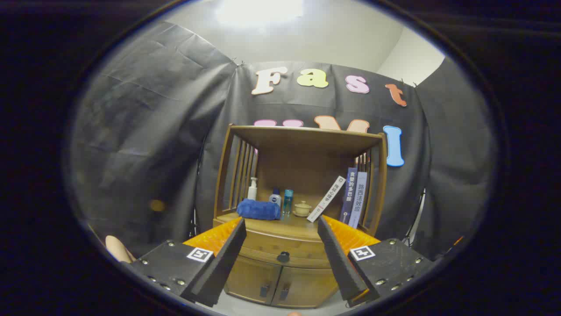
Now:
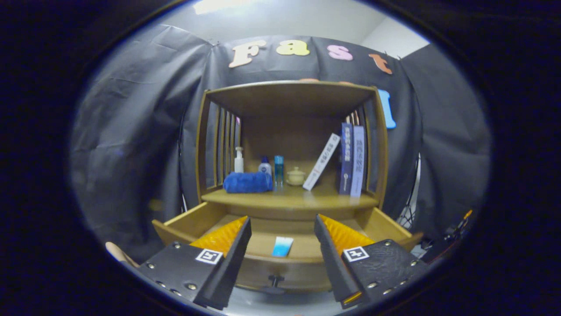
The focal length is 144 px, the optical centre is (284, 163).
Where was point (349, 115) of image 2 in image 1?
[358, 156]
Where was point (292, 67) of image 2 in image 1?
[310, 101]
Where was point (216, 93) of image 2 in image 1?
[239, 129]
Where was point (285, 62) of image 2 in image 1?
[304, 94]
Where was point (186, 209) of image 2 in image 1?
[195, 222]
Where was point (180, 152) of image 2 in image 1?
[199, 171]
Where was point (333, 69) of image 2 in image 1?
[349, 104]
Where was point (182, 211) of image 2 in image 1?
[191, 224]
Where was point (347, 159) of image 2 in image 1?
[348, 199]
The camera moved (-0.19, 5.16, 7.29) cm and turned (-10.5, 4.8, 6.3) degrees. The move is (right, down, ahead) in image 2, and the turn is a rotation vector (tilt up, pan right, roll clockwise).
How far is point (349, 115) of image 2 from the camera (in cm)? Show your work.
In image 1: (358, 156)
Lens distortion: too large to triangulate
Depth ≈ 57.4 cm
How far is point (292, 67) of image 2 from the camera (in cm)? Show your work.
In image 1: (310, 101)
Lens distortion: too large to triangulate
Depth ≈ 73.1 cm
